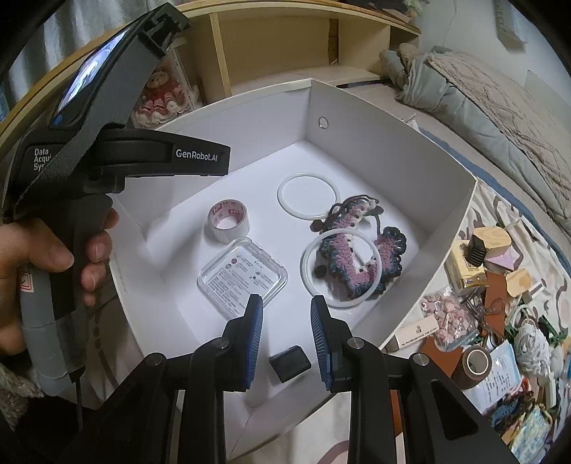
real distance the spot at (308, 125) to the spot at (367, 195)	14.4 cm.
depth at the spot at (134, 242)	18.9 cm.
the spot at (218, 301) to the spot at (289, 278) straight line	7.5 cm.
sensor-to-spot at (291, 188) distance	27.6 cm.
camera-nearest of the spot at (367, 195) and the spot at (218, 301)	The spot at (218, 301).
the spot at (308, 125) distance to camera	30.7 cm.
direct distance the spot at (134, 242)–the spot at (291, 188)	19.9 cm.
